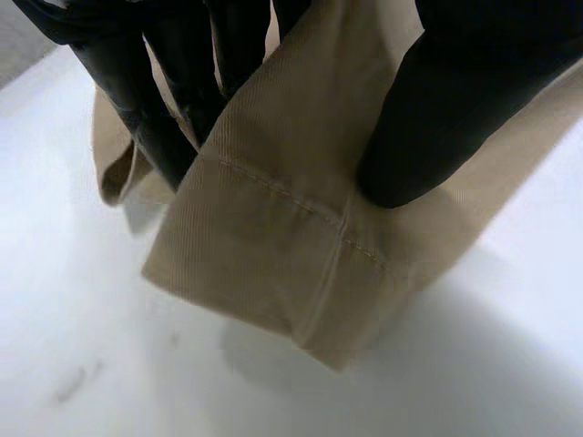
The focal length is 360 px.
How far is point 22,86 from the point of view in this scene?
0.506m

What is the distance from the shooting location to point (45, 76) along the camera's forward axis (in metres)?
0.502

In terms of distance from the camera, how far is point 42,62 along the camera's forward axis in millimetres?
526

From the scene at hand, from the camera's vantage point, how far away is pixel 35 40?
526 millimetres

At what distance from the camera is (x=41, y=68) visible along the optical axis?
0.516 metres

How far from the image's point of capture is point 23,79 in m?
0.515

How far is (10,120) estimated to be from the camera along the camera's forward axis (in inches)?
18.23
